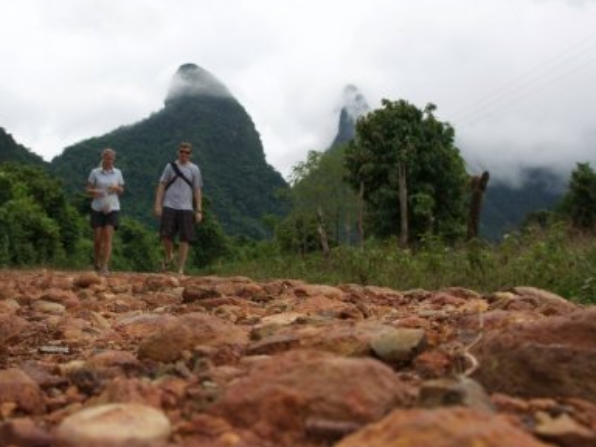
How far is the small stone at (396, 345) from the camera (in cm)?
191.1
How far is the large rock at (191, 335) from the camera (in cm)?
223.5
